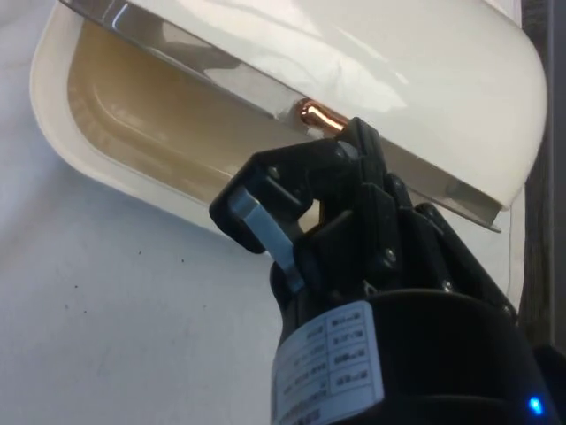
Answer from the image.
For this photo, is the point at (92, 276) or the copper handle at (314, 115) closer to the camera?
the copper handle at (314, 115)
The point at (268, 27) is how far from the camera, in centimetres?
around 27.6 centimeters
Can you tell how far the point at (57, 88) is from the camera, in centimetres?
around 38.3 centimeters
